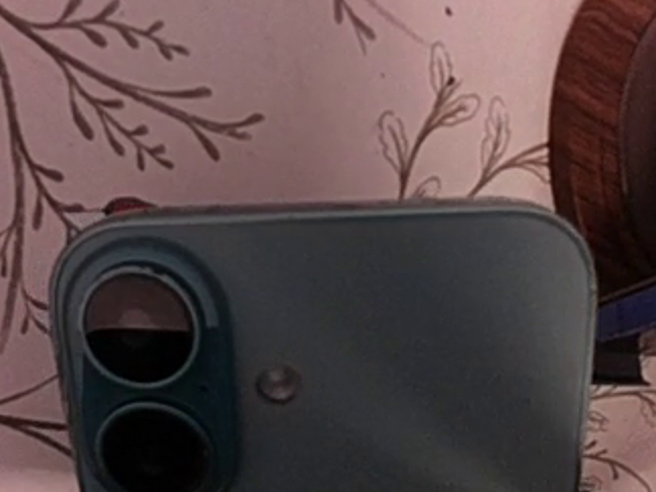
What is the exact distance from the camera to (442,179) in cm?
12.9

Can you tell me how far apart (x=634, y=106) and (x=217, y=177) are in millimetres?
86

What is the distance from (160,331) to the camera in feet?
0.272

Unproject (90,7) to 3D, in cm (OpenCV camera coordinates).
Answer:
(-3.7, -3.6, 9.7)

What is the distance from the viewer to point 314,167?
0.118 m

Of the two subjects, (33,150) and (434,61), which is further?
(434,61)

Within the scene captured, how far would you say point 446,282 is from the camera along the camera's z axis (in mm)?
82

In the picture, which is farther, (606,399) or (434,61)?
(606,399)

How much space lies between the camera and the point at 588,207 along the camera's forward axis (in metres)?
0.139

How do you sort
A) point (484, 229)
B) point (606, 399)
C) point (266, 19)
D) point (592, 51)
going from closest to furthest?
point (484, 229) < point (266, 19) < point (592, 51) < point (606, 399)

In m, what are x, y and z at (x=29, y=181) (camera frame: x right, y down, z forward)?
(-0.046, -0.009, 0.099)

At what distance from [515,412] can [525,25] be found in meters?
0.081

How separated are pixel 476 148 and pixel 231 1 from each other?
0.181ft

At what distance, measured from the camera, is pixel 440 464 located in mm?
87

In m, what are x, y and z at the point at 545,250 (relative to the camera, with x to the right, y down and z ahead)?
(0.027, 0.001, 0.082)

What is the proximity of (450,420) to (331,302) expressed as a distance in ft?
0.072

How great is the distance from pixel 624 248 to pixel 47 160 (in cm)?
11.6

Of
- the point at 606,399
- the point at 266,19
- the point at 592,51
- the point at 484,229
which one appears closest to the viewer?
the point at 484,229

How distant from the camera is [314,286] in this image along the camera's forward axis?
0.082m

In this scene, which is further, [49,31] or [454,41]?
[454,41]

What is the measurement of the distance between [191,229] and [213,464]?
30mm

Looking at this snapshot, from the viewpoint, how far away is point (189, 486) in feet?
0.281

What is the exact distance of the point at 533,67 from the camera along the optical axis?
133 mm
